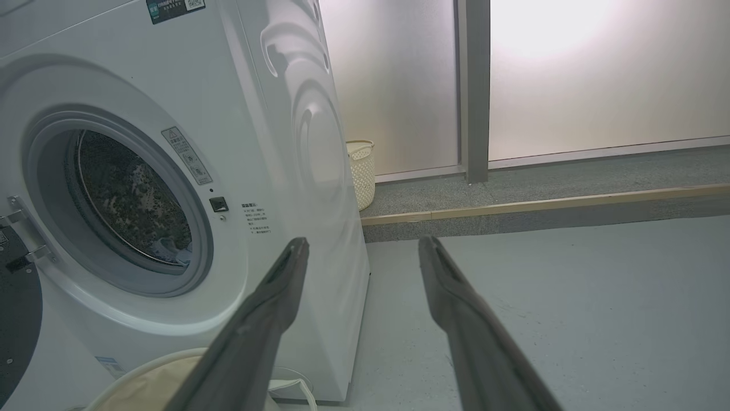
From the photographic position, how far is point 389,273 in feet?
3.213

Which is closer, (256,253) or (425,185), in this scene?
(256,253)

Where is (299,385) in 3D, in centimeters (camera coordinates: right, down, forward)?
(-10.8, 31.4, 48.0)

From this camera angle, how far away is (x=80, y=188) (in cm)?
52.5

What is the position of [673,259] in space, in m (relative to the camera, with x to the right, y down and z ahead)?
(0.918, 0.164, 0.779)

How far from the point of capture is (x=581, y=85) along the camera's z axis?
3.584 feet

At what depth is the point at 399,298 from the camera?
33.96 inches

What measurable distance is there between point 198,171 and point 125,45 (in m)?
0.169

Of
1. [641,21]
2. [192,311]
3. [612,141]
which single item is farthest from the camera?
[612,141]

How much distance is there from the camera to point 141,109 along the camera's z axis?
36.8cm

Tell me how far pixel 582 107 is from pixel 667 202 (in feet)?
1.555

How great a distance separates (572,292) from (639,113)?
901mm

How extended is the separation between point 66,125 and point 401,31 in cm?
105.7

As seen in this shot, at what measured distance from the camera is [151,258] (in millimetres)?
591

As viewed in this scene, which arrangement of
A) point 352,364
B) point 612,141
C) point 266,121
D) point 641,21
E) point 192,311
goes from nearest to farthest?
point 266,121, point 192,311, point 352,364, point 641,21, point 612,141

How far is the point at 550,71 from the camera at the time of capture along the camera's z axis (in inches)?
42.77

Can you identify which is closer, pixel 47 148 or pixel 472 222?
pixel 47 148

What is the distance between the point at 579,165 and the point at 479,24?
73.4cm

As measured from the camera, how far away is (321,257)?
532 mm

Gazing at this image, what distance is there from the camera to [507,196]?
1078mm

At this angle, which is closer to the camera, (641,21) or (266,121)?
(266,121)

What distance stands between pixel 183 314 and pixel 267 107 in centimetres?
44.2

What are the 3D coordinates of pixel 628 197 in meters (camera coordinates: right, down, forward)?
(0.925, -0.024, 0.940)
